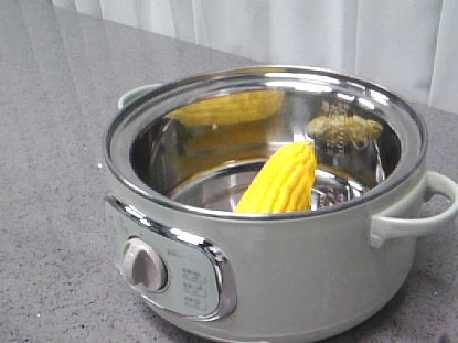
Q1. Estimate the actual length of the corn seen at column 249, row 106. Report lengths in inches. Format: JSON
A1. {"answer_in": 4}

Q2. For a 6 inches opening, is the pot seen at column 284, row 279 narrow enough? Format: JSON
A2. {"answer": false}

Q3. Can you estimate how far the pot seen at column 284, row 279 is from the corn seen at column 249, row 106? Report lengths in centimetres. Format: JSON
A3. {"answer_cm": 21}

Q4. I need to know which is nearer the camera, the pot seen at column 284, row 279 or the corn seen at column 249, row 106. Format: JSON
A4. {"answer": "pot"}

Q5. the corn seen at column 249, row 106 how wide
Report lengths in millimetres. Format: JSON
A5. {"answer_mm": 26}

